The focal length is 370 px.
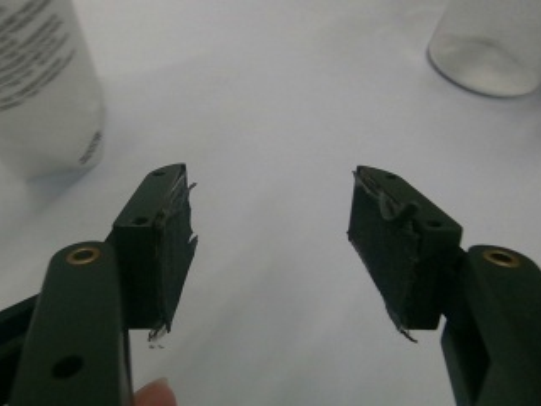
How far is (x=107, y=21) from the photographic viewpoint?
0.26 m

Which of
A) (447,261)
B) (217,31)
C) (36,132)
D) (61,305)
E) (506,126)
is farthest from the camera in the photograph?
(217,31)

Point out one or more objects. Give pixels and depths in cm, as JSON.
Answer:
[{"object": "jar", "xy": [506, 43], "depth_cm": 22.6}, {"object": "pouch", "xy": [16, 76], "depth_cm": 12.8}]

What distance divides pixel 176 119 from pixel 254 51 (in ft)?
0.28

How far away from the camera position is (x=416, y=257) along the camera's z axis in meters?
0.08

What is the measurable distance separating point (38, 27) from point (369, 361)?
17.9 cm

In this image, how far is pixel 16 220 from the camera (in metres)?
0.16

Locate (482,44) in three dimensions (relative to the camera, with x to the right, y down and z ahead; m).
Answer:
(0.131, -0.098, 0.234)

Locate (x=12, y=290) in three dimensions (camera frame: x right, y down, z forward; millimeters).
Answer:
(-105, 36, 142)

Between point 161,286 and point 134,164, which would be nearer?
point 161,286

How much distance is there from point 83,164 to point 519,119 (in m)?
0.27

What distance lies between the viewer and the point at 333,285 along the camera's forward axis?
16.2 centimetres

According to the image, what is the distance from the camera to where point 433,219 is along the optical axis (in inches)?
3.21

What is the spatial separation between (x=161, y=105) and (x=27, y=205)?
0.09 m

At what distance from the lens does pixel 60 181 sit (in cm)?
17.5

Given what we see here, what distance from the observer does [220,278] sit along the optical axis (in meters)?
0.16

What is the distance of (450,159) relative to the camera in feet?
0.71

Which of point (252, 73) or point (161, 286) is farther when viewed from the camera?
point (252, 73)
